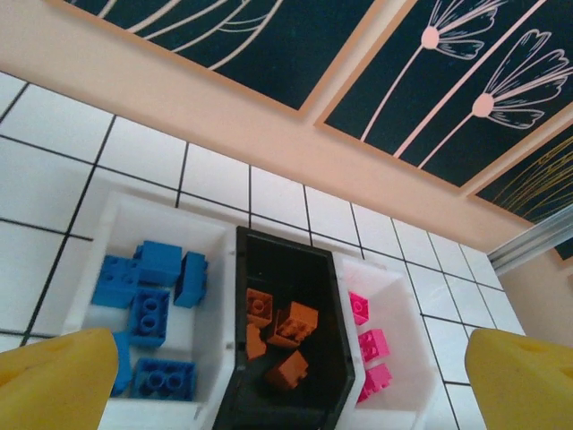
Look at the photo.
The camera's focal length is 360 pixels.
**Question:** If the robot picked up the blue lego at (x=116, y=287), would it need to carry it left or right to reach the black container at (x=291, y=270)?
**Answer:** right

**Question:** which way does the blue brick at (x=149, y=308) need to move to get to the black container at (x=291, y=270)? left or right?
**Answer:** right

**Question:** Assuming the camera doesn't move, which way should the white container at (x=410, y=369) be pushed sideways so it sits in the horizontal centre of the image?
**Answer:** left

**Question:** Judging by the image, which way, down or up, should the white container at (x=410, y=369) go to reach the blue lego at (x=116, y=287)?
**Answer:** up

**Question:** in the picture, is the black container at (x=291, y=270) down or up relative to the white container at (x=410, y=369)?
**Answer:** up

